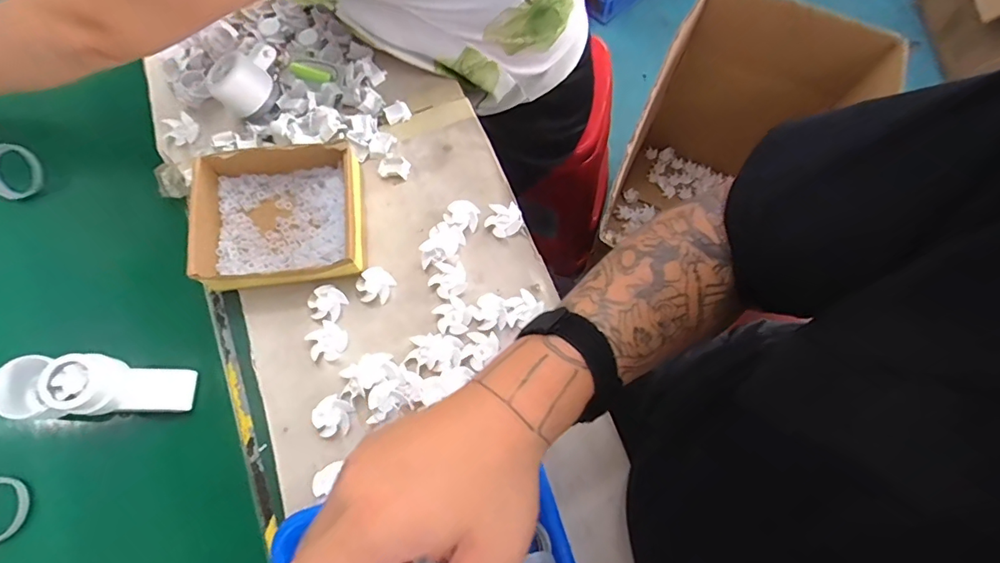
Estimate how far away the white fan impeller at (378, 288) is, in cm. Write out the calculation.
Edges: (355, 284), (396, 284)
Physical span ≈ 4.3 cm
Apparent span = 396 - 355 = 41 px
Focal length ≈ 500 px
Distance = focal length * physical span / apparent span = 500 * 4.3 / 41 = 52.4 cm
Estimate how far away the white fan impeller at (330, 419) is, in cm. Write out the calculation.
Edges: (311, 416), (355, 416)
Physical span ≈ 4.3 cm
Apparent span = 355 - 311 = 44 px
Distance = focal length * physical span / apparent span = 500 * 4.3 / 44 = 48.9 cm
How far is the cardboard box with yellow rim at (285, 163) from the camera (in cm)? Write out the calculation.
Edges: (188, 217), (364, 217)
Physical span ≈ 18.6 cm
Apparent span = 364 - 188 = 176 px
Distance = focal length * physical span / apparent span = 500 * 18.6 / 176 = 52.8 cm
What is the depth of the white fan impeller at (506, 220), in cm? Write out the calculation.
Edges: (483, 223), (523, 223)
Physical span ≈ 4.4 cm
Apparent span = 523 - 483 = 40 px
Distance = focal length * physical span / apparent span = 500 * 4.4 / 40 = 55.0 cm
